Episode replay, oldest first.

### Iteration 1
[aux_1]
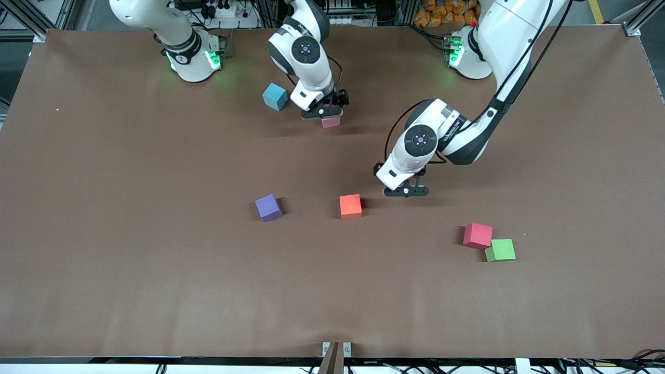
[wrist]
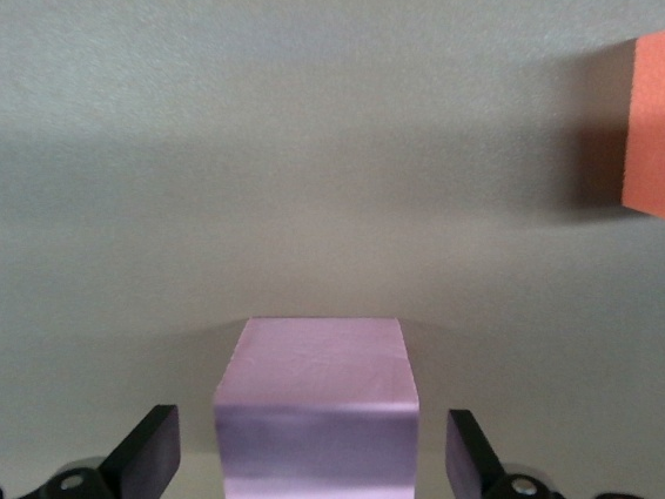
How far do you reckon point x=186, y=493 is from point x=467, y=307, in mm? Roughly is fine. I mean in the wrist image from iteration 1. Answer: about 159 millimeters
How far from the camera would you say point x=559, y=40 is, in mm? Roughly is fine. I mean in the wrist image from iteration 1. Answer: about 155 millimeters

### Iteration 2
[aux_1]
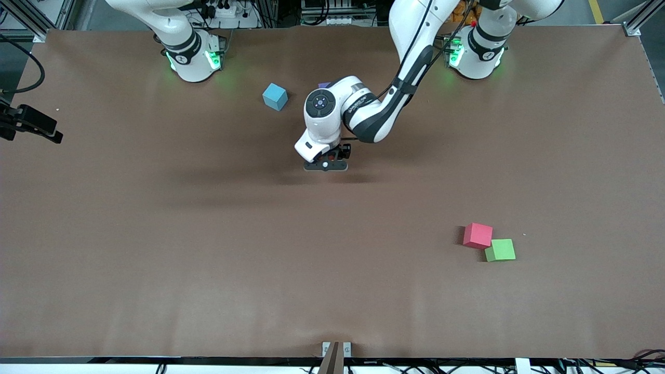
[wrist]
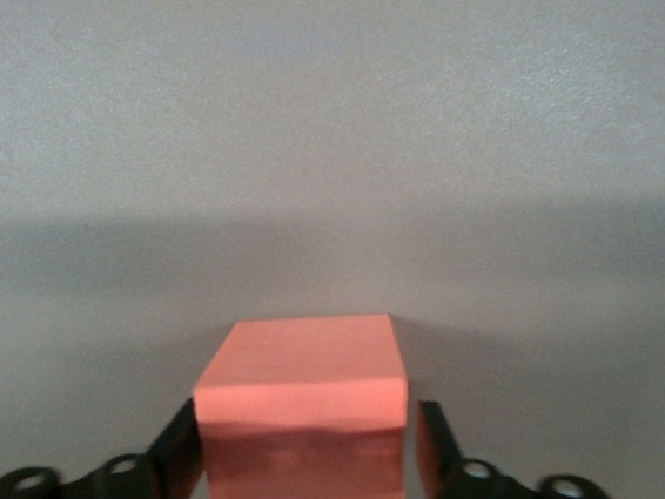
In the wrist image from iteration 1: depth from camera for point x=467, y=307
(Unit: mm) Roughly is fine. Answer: about 184 millimeters
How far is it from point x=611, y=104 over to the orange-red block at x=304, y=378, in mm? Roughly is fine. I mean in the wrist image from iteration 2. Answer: about 146 millimeters
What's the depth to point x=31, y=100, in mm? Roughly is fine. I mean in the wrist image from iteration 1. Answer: about 167 millimeters
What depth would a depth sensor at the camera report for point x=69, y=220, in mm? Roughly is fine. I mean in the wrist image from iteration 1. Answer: about 179 millimeters
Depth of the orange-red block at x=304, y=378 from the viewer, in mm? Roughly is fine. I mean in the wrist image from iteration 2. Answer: about 126 millimeters
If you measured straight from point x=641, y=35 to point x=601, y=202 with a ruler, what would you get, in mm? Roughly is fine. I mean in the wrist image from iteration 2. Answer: about 60 millimeters
